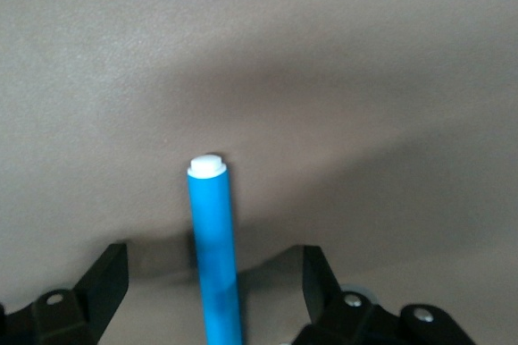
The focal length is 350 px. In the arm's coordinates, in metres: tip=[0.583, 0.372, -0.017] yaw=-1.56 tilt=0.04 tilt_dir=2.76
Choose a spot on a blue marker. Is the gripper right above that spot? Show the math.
Blue marker: pixel (216, 250)
Where the gripper would land: (218, 257)
Gap right in the picture ~ 0.001 m
Gap up in the picture ~ 0.015 m
Picture right, in the arm's axes = (cos(yaw), sin(yaw)) = (cos(-1.56), sin(-1.56)) = (0.011, -1.000)
Picture up, in the arm's axes = (-sin(yaw), cos(yaw)) = (1.000, 0.011)
Move = gap right * picture right + gap up * picture up = 0.001 * (0.011, -1.000) + 0.015 * (1.000, 0.011) = (0.015, -0.001) m
Target = tip + move = (0.583, 0.372) + (0.015, -0.001) = (0.598, 0.371) m
Length of the move = sqrt(0.015**2 + (-0.001)**2) = 0.015 m
Lined up (within 0.02 m)? 0.015 < 0.02, so yes
